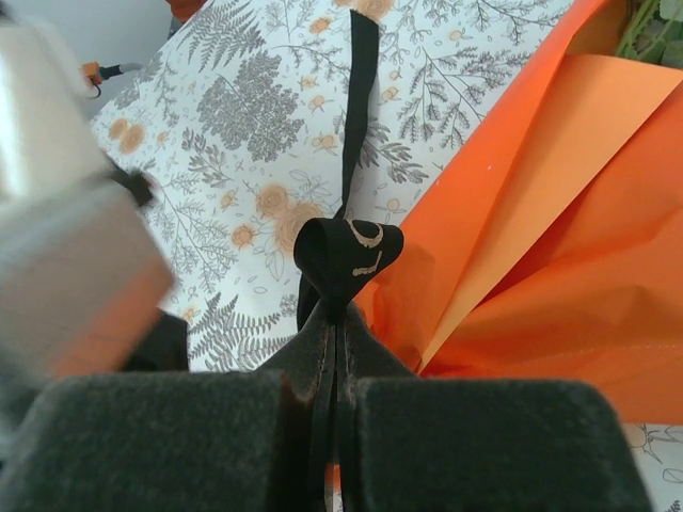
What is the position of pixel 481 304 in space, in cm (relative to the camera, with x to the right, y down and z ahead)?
(6.4, 2.3, 19.5)

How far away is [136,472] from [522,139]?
0.691 feet

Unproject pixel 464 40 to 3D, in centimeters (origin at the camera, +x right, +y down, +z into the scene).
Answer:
(9.4, -16.6, 32.2)

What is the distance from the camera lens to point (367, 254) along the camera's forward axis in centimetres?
12.8

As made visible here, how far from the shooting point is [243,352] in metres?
0.314

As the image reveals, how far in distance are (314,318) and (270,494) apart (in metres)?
0.084

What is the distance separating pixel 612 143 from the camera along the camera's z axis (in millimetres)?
191

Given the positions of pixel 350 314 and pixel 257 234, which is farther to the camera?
pixel 257 234

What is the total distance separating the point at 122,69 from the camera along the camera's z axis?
58.4 cm

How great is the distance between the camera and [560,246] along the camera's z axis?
191 millimetres

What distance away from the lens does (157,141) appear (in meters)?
0.459

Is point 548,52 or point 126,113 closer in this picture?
point 548,52

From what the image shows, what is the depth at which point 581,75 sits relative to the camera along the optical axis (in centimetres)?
20.9

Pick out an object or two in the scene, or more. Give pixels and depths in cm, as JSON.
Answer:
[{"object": "black ribbon", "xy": [347, 251], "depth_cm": 12.1}, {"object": "paper", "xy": [555, 267], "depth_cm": 18.4}]

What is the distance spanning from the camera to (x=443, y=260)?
204 mm

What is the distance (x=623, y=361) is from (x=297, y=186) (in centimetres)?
25.6

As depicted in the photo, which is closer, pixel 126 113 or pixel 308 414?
pixel 308 414

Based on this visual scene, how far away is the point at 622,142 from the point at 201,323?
1.008 feet
